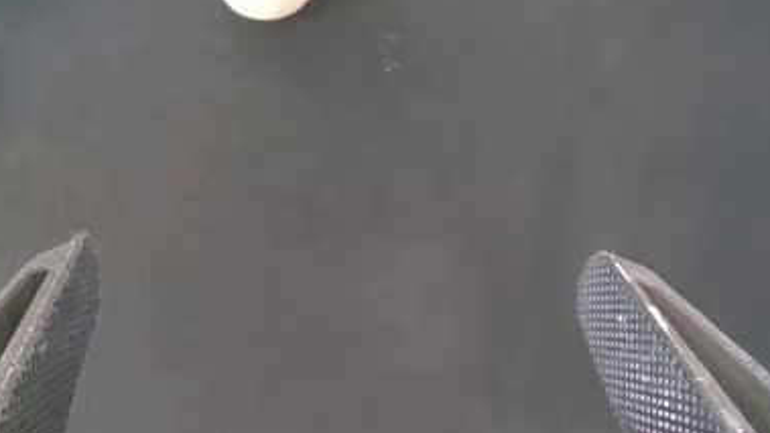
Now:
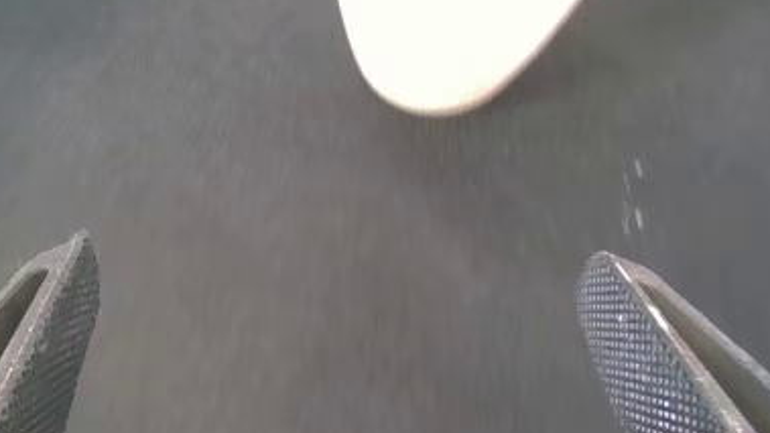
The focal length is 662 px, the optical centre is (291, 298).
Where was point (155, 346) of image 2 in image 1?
[117, 167]
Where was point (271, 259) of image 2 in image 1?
[181, 111]
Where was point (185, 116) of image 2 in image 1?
[119, 38]
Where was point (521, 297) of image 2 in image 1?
[330, 112]
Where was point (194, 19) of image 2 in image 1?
out of view
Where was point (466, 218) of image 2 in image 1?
[295, 73]
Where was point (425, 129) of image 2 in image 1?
[266, 27]
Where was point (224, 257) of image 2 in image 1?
[152, 113]
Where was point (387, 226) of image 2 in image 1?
[248, 84]
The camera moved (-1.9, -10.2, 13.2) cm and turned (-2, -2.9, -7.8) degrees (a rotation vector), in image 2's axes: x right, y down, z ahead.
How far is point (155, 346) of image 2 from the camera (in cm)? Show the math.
In image 1: (117, 167)
Lens distortion: small
Corrected for the turn = (117, 167) rotated by (2, 2.9, 7.8) degrees = (172, 124)
Disparity in y = 124 − 346 = -222 px
Pixels from centre = 124 − 298 = -174 px
Depth = (focal length × move down − pixels from centre × move ahead) ÷ disparity = (662 × (-10.2) − (-174) × 13.2) ÷ (-222) = (-6752.4 − (-2296.8)) ÷ (-222) = -4455.6 ÷ (-222) = 20.1 cm
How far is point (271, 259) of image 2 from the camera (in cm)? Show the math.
In image 1: (181, 111)
Lens distortion: small
Corrected for the turn = (181, 111) rotated by (2, 2.9, 7.8) degrees = (242, 76)
Disparity in y = 76 − 259 = -183 px
Pixels from centre = 76 − 298 = -222 px
Depth = (focal length × move down − pixels from centre × move ahead) ÷ disparity = (662 × (-10.2) − (-222) × 13.2) ÷ (-183) = (-6752.4 − (-2930.4)) ÷ (-183) = -3822 ÷ (-183) = 20.9 cm
